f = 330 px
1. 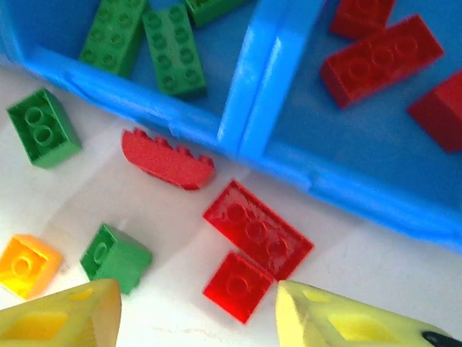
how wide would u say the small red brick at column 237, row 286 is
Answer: 3.1 cm
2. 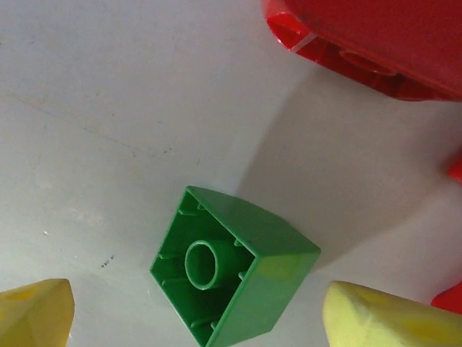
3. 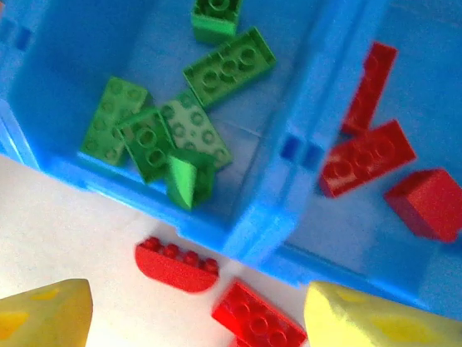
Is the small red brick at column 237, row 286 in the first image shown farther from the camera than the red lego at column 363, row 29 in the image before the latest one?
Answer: Yep
